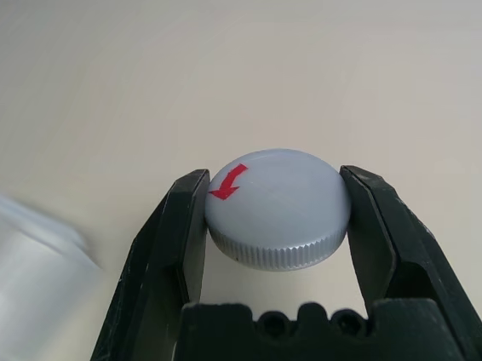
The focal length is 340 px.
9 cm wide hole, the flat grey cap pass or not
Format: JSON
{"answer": true}
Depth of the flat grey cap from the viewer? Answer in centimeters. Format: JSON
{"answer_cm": 10.9}
